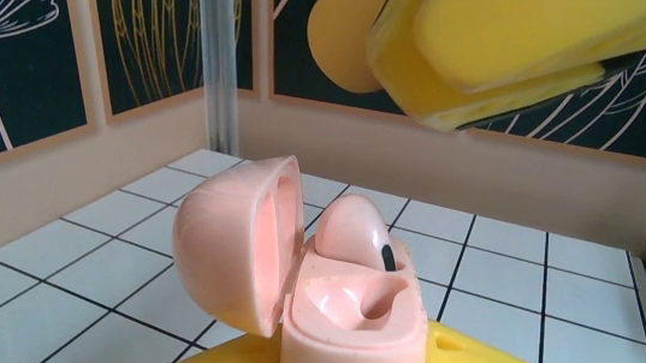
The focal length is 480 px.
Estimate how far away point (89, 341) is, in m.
0.435
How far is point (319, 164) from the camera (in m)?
0.854
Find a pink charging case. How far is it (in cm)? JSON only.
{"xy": [353, 315], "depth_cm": 7.3}
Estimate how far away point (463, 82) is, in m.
0.077
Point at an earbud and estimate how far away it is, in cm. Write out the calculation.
Location: (353, 234)
Edge pixels: (319, 221), (389, 236)
Size in the image = √((389 - 319)² + (236 - 221)²) = 72 px
Actual size ≈ 1.3 cm
Distance = focal length · actual size / size in the image = 480 · 1.3 / 72 = 8.7 cm
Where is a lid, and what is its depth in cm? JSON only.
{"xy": [237, 228], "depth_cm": 6.4}
